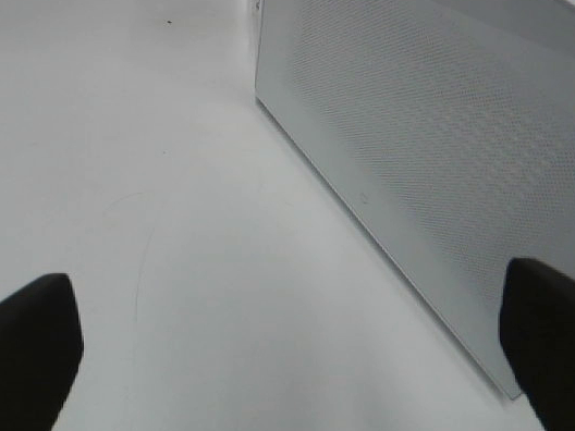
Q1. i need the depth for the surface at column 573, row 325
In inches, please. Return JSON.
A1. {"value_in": 3.8}

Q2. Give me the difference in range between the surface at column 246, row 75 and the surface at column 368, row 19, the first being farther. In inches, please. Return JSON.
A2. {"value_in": 9.0}

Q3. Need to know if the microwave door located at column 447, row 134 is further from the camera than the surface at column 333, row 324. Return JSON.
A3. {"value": false}

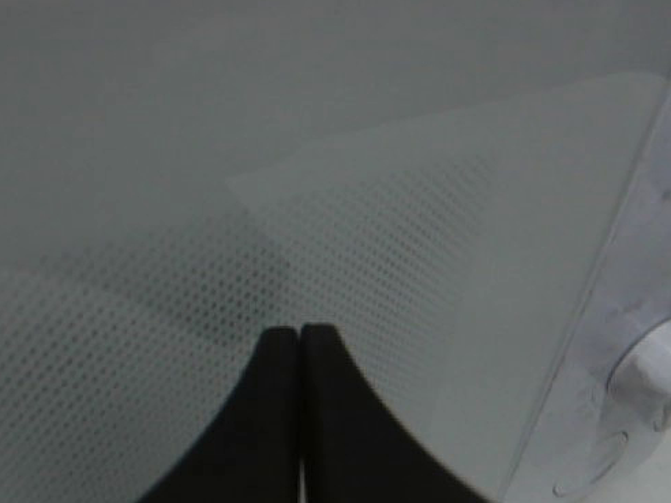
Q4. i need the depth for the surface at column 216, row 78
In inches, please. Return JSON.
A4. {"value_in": 4.2}

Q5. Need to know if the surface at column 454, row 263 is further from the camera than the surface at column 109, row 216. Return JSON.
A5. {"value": true}

